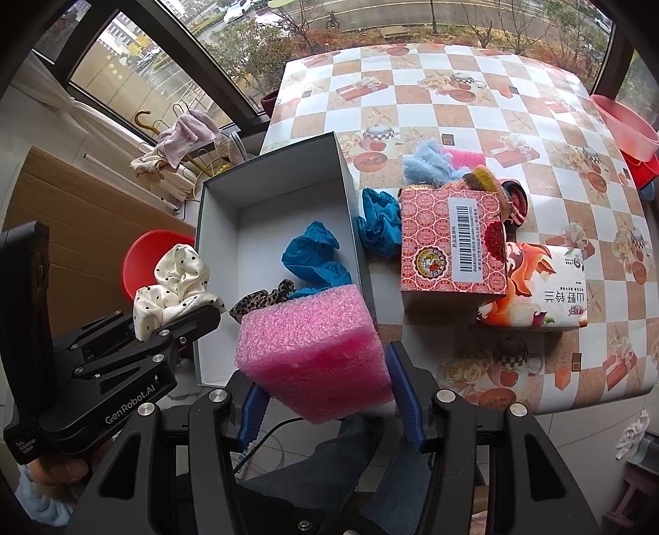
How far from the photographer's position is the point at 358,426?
633 mm

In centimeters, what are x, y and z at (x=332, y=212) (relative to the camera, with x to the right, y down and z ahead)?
(0.0, -9.8, 35.6)

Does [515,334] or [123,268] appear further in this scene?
[123,268]

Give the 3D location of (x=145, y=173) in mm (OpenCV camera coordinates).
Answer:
(-680, -393, 677)

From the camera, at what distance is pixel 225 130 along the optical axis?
1039 millimetres

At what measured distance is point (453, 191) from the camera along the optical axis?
0.164m

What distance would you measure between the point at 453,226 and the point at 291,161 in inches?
9.59

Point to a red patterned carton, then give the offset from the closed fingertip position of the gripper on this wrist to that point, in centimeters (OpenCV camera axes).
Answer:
(453,243), offset (8.1, -6.2, 2.8)

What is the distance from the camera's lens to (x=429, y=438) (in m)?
0.060

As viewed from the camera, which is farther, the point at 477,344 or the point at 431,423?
the point at 477,344

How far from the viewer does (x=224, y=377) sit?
0.980 feet

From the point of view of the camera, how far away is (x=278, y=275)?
36.0cm

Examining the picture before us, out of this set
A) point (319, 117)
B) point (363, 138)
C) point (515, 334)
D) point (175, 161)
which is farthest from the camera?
point (175, 161)

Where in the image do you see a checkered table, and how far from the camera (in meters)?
[453, 103], 0.335 meters

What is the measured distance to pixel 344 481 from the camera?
32.9 cm

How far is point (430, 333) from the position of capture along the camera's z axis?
0.941ft

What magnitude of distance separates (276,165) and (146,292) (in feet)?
0.812

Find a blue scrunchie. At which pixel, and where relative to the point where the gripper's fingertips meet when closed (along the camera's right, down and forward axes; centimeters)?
(313, 259), offset (-2.5, -6.4, 19.5)

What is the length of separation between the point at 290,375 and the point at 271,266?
300 millimetres

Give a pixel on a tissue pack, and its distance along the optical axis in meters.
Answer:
(540,288), 0.198 meters

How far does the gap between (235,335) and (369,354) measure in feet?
1.013

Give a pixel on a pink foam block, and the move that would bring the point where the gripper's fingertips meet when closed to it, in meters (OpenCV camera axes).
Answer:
[313, 350], offset (-0.007, -0.015, -0.053)

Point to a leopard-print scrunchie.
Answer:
(264, 301)
